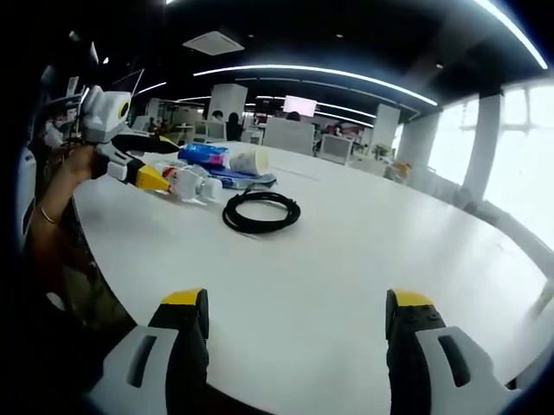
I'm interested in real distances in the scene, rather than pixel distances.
- how far apart the spot at (215, 304) and the spot at (386, 288)
Round it.
- 19 centimetres
- From where this photo was taken, how far away is the spot at (138, 233)? Round it.
- 18 centimetres
- which one closer to camera, the spot at (386, 288) or the spot at (305, 306)?
- the spot at (305, 306)
- Are the camera and the spot at (251, 334) more than 6 centimetres apart? (yes/no)
- yes
- Guess how far the spot at (215, 304) is from the lens. Round it.
- 13 centimetres
- Could you check if the spot at (383, 150) is closer to the camera than 620 centimetres? (yes/no)
- yes
